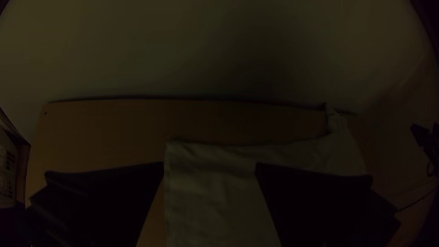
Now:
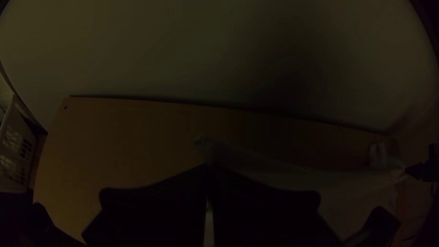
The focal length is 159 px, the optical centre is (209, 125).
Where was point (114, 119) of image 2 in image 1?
[87, 118]
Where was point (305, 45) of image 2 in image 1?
[242, 38]
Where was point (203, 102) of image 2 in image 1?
[160, 95]
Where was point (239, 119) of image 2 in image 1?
[191, 107]
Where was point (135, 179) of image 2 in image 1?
[109, 165]
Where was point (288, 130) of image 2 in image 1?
[237, 113]
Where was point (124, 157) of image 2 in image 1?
[98, 148]
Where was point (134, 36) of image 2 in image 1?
[100, 46]
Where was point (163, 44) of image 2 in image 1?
[123, 51]
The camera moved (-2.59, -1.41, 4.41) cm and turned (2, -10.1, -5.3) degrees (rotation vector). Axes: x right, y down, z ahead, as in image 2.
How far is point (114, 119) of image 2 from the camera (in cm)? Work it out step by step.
Match in image 1: (87, 118)
Lens distortion: too large to triangulate
Estimated depth ≈ 21.9 cm
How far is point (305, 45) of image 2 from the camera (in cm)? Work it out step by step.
Match in image 1: (242, 38)
Lens distortion: too large to triangulate
Estimated depth ≈ 15.6 cm
